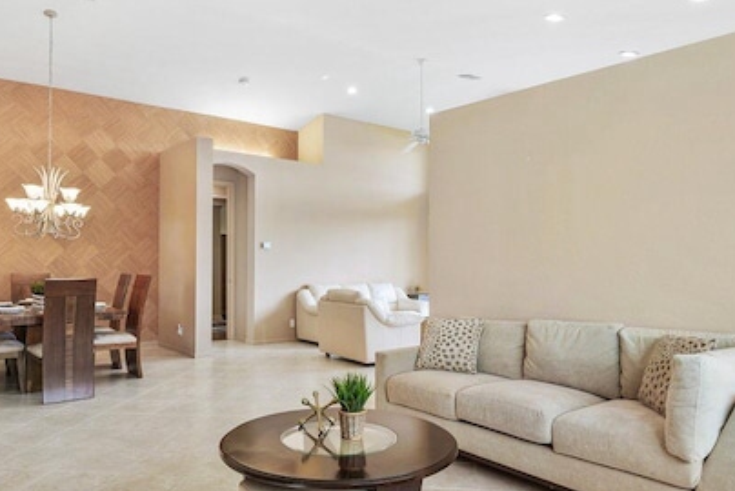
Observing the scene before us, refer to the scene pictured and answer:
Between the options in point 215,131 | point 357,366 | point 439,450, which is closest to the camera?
point 439,450

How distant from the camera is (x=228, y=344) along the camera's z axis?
7900mm

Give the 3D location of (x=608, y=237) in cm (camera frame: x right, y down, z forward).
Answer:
(154, -5, 360)

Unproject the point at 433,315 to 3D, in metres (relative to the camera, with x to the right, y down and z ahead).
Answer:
(0.55, 0.58, 4.62)

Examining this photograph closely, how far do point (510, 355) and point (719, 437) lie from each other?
1.49 metres

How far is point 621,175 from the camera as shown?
3549 mm

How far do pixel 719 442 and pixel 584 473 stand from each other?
2.05ft

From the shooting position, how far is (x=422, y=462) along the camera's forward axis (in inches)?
85.0

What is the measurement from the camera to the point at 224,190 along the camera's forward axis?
8515 millimetres

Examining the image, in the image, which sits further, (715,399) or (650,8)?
(650,8)

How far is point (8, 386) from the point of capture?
516 centimetres

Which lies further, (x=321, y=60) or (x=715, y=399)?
(x=321, y=60)

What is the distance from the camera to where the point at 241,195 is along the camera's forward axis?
27.2 ft

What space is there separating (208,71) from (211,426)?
14.8 feet

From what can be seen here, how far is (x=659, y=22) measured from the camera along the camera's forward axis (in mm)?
4931

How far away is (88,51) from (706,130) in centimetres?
598

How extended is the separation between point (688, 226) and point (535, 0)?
96.2 inches

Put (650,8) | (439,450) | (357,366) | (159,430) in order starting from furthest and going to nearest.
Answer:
1. (357,366)
2. (650,8)
3. (159,430)
4. (439,450)

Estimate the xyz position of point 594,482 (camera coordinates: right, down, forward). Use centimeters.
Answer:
(108, 114, 267)

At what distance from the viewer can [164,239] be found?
7.43m

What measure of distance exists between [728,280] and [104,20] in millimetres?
5778

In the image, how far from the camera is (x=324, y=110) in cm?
842

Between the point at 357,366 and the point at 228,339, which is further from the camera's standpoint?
the point at 228,339
